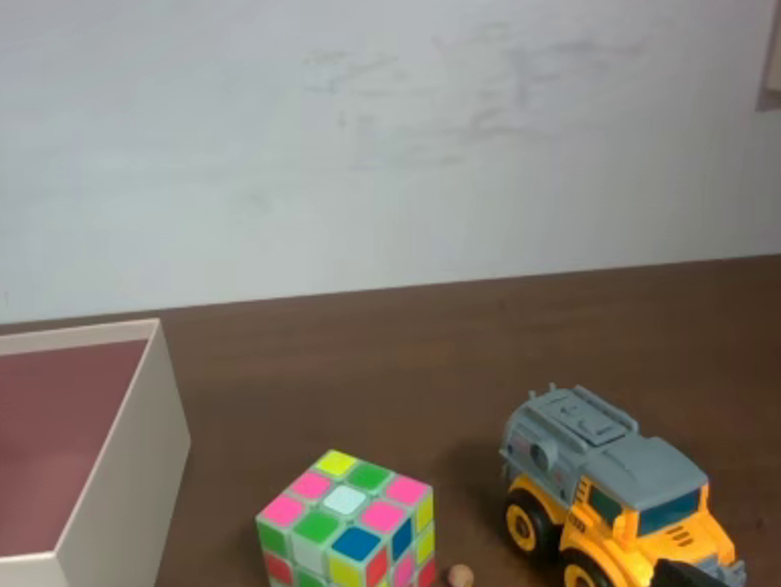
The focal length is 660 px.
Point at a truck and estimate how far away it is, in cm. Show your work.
Pixel: (610, 515)
Edge pixels: (557, 562), (678, 452)
Apparent size = √((678 − 557)² + (562 − 452)²) = 164 px
Actual size ≈ 6.9 cm
Distance from the camera = focal length × actual size / apparent size = 660 × 6.9 / 164 = 27.8 cm
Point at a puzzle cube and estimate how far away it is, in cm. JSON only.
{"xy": [344, 527], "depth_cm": 27.0}
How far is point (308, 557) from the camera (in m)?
0.271
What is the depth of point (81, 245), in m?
0.613
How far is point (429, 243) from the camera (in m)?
0.591
